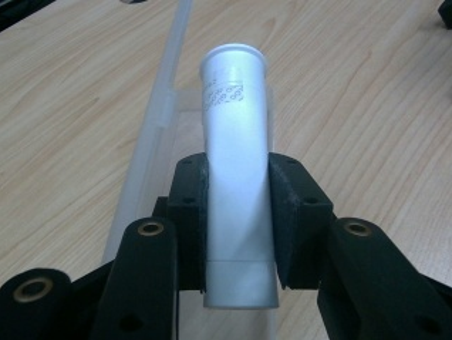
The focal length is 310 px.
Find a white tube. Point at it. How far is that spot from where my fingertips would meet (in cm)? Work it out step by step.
Where the fingertips would meet: pixel (233, 191), depth ≈ 11.4 cm
White tube: pixel (239, 263), depth ≈ 8.7 cm
Ahead = object depth − fingertip depth = 8.7 − 11.4 = -2.7 cm
Right of the fingertips ≈ -0.1 cm
Down from the fingertips ≈ 1.9 cm
Total distance = √(ahead² + right² + down²) = √((-2.7)² + (-0.1)² + 1.9²) = 3.3 cm
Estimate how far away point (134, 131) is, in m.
0.23
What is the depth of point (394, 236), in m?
0.16
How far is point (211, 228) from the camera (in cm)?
9.2
